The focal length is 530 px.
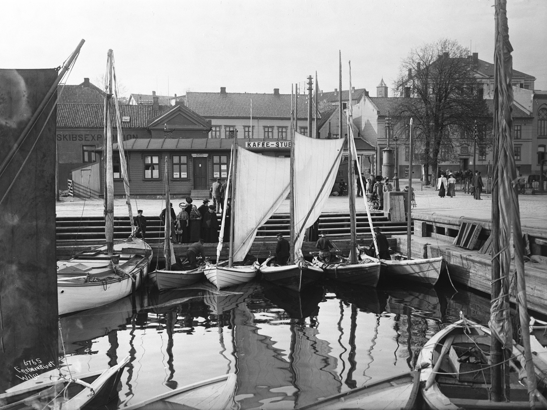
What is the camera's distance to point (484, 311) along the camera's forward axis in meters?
13.9

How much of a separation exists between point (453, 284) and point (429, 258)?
128 centimetres

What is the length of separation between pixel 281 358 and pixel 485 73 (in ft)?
163

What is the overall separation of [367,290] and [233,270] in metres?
4.33

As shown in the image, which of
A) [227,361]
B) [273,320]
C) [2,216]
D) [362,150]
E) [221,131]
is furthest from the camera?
[221,131]

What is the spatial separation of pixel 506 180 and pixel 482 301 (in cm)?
1044

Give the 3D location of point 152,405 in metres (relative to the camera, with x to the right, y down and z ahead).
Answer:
(-1.43, 2.38, 6.26)

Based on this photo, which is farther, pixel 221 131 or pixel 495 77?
pixel 221 131

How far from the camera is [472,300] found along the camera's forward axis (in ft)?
49.6

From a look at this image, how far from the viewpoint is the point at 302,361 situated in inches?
401

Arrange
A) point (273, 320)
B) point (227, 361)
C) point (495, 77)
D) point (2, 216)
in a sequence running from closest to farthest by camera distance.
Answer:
point (2, 216) → point (495, 77) → point (227, 361) → point (273, 320)

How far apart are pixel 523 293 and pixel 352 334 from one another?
23.0 feet

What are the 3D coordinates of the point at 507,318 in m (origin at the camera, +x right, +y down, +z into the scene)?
(2.68, 1.30, 6.02)

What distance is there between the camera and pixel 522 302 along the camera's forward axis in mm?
5477

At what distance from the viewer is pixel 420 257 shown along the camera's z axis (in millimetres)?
18844

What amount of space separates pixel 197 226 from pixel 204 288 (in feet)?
12.8

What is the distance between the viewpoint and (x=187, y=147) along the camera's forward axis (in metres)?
33.9

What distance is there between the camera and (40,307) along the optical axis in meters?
4.56

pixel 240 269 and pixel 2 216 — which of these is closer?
pixel 2 216

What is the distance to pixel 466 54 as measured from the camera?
141ft

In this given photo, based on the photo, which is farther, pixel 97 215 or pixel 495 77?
pixel 97 215

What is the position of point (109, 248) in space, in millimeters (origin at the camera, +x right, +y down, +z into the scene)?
(-5350, 1417, 17236)

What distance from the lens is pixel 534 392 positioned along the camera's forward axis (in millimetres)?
5581
